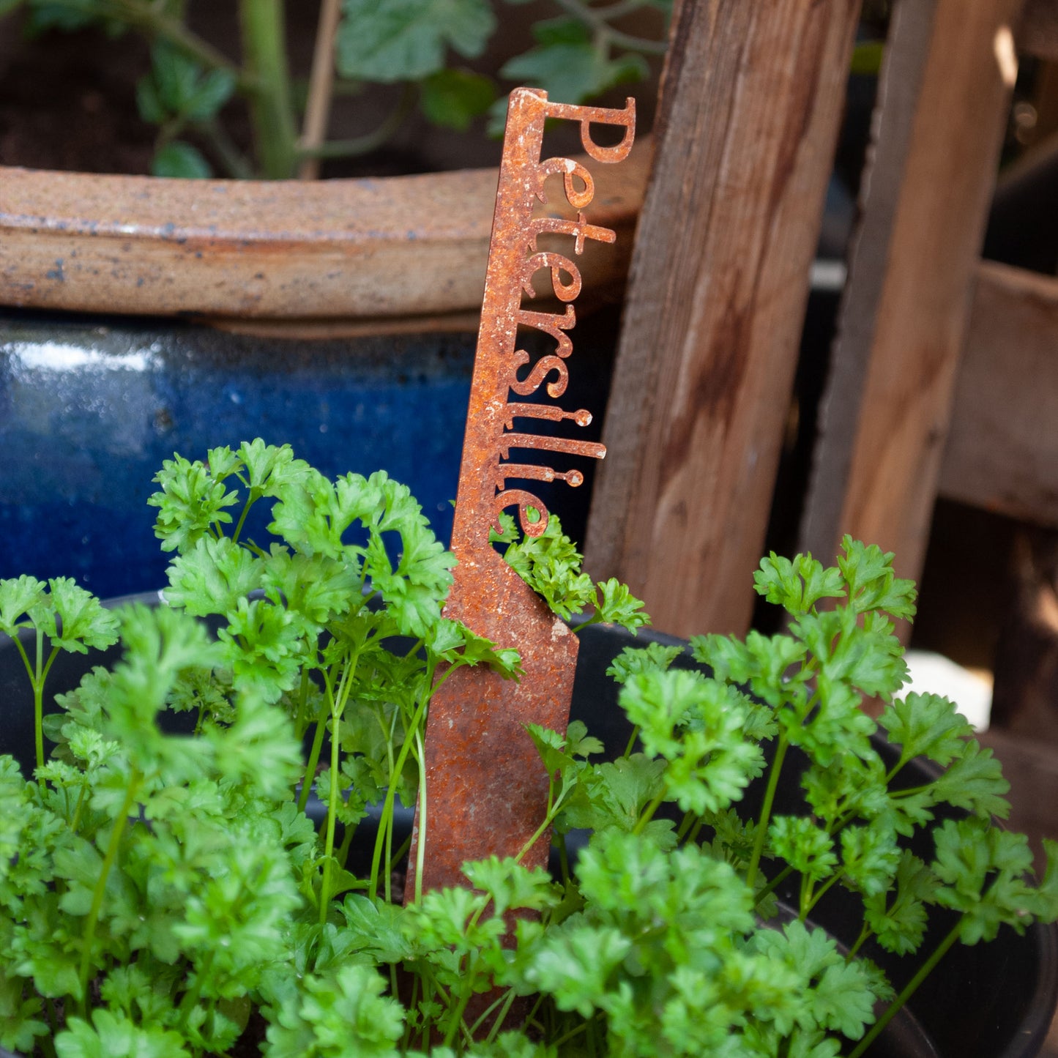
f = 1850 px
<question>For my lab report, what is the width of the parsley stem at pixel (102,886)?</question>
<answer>~0.1 inches</answer>
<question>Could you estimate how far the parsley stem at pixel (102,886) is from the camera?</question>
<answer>~15.2 inches</answer>
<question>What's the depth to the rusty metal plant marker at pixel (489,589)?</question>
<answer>~18.1 inches</answer>
